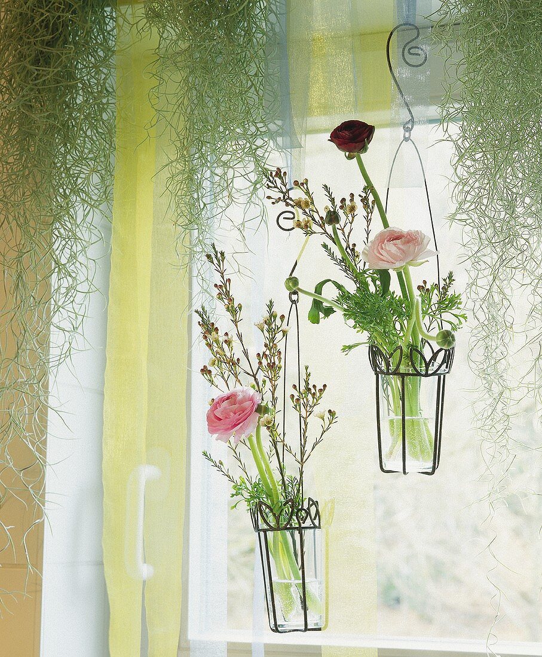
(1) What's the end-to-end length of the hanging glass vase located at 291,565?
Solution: Approx. 5.3 inches.
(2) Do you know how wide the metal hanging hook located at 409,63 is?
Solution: Approx. 1.6 inches.
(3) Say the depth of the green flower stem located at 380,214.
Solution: Approx. 43.5 inches.
